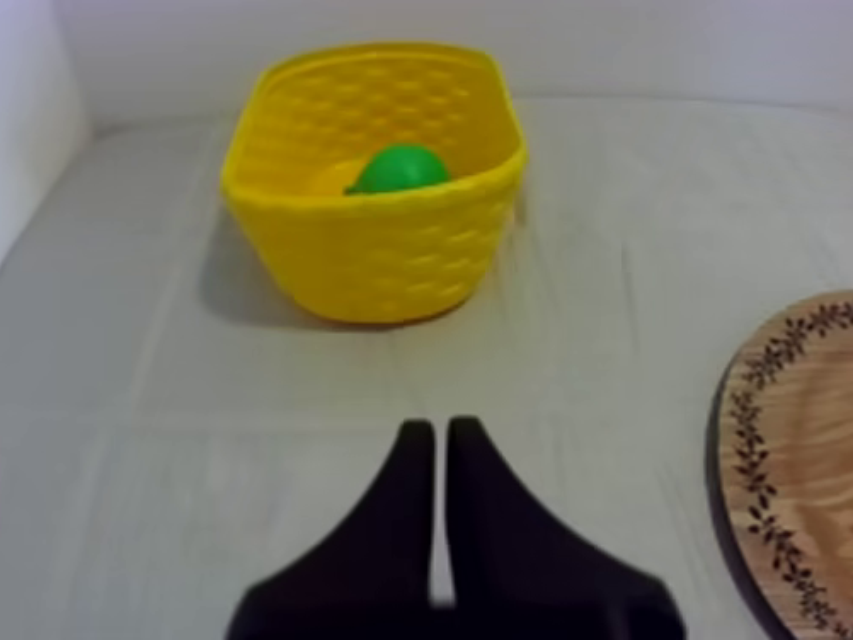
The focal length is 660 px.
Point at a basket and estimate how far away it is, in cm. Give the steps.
Pixel: (380, 256)
Opposite edges: (222, 182), (518, 182)
Apparent span = 518 − 222 = 296 px
Physical span ≈ 18.2 cm
Distance from the camera = focal length × physical span / apparent span = 660 × 18.2 / 296 = 40.6 cm
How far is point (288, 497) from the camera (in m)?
0.376
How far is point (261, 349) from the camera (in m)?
0.460
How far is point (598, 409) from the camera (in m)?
0.404
